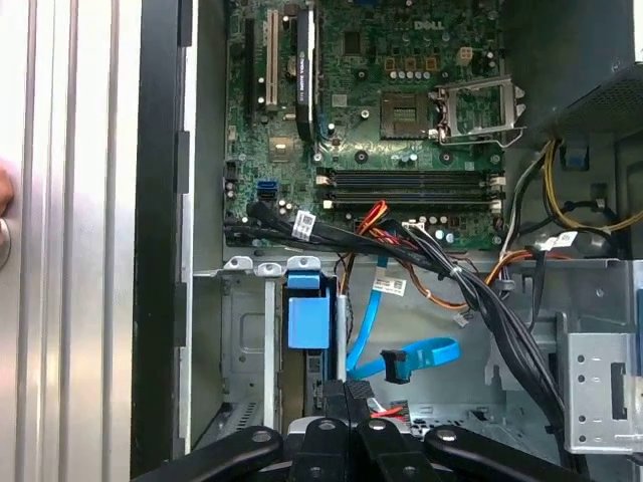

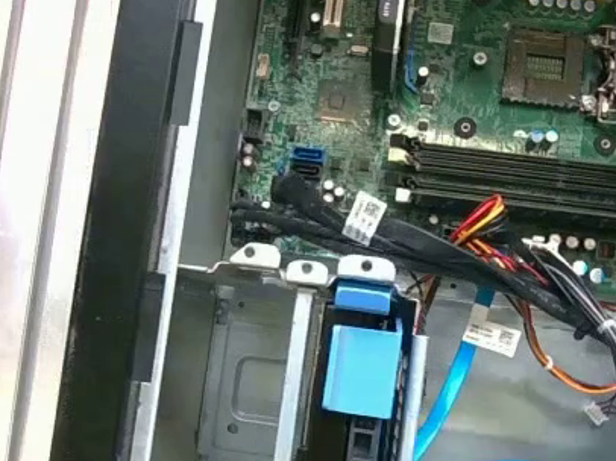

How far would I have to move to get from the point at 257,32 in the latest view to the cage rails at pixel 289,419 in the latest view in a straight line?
The cage rails at pixel 289,419 in the latest view lies at a distance from the point at 257,32 in the latest view of about 23.9 cm.
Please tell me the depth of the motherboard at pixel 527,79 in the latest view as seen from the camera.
In camera coordinates, the motherboard at pixel 527,79 in the latest view has a depth of 32.9 cm.
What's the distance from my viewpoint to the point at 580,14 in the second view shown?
In camera coordinates, the point at 580,14 in the second view shown has a depth of 33.2 cm.
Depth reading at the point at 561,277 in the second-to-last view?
From the lens, the point at 561,277 in the second-to-last view is about 26.3 cm away.
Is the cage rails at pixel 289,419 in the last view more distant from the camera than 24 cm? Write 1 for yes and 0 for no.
0
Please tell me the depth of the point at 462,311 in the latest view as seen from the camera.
From where the picture was taken, the point at 462,311 in the latest view is about 32.6 cm away.
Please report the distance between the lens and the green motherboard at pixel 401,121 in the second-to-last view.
From the lens, the green motherboard at pixel 401,121 in the second-to-last view is about 35.3 cm away.
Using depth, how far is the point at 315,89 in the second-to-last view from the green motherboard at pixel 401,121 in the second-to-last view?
The green motherboard at pixel 401,121 in the second-to-last view lies at a distance from the point at 315,89 in the second-to-last view of about 10.2 cm.
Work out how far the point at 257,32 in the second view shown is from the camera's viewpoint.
The estimated depth of the point at 257,32 in the second view shown from the camera is 34.9 cm.
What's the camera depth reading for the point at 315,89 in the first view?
The point at 315,89 in the first view appears at a camera distance of 28.5 cm.
